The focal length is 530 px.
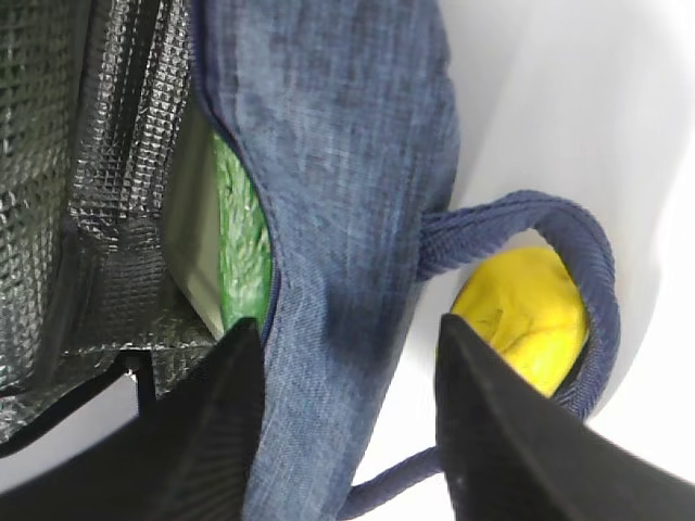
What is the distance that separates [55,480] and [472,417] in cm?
6.0

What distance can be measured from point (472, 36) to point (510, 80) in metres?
0.024

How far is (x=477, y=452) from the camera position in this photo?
8.6 cm

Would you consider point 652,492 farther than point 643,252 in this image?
No

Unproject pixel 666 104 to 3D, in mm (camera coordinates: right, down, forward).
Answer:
(102, -44, 173)

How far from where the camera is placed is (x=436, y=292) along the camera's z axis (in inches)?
9.51

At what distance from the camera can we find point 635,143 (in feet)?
0.591

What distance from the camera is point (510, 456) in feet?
0.230

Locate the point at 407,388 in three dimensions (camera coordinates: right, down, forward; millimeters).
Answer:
(29, 72, 263)

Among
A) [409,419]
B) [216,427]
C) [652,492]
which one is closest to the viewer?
[652,492]

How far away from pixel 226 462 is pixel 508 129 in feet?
0.550

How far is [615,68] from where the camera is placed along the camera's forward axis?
181 millimetres

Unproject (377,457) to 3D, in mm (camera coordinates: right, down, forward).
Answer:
(15, 115, 284)

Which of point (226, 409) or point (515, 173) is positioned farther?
point (515, 173)

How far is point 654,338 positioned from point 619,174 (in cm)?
5.8

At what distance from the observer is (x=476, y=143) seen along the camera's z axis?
8.66 inches

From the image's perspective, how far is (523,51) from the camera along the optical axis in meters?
0.201

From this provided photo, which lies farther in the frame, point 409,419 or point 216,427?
point 409,419

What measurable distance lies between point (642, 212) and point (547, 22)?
7.5 cm

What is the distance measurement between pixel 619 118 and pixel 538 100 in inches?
1.18

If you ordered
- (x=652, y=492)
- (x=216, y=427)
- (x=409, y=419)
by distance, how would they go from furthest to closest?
(x=409, y=419) > (x=216, y=427) > (x=652, y=492)

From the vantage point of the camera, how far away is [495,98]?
21.1 centimetres

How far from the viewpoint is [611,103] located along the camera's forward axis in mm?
183
